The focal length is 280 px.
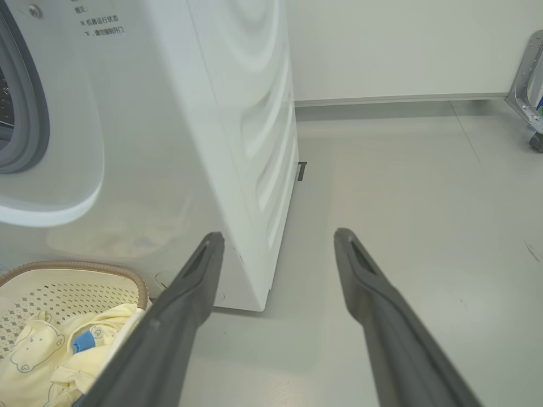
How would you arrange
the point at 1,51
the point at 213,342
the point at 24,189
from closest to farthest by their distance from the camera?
1. the point at 1,51
2. the point at 24,189
3. the point at 213,342

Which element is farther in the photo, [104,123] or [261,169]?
[261,169]

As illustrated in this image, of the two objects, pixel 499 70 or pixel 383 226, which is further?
pixel 499 70

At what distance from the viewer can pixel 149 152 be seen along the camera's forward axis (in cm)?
23.9

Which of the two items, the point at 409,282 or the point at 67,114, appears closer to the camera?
the point at 67,114

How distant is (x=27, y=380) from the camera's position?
36.9cm

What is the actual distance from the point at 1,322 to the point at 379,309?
22.71 inches

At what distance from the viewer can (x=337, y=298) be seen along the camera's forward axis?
0.462 m

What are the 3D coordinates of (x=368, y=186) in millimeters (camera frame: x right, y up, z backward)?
(224, 39, -643)

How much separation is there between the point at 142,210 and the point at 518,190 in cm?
70.4

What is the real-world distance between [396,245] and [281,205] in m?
0.226

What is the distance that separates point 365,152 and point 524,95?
1.444ft

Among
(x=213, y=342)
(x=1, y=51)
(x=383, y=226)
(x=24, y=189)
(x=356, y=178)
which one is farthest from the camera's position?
(x=356, y=178)

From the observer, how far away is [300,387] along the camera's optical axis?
38.0 centimetres

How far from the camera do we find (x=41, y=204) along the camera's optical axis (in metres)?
0.373

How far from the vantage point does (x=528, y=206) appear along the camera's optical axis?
53.1 centimetres

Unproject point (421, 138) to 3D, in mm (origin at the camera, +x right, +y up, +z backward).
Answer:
(406, 176, -748)

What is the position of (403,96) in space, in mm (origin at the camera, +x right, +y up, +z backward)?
(374, 303, -780)

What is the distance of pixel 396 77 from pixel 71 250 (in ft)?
2.699

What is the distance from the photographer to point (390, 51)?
27.77 inches

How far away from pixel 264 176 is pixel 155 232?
16.7 centimetres

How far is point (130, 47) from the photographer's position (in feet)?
0.584

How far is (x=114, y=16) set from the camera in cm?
16.6
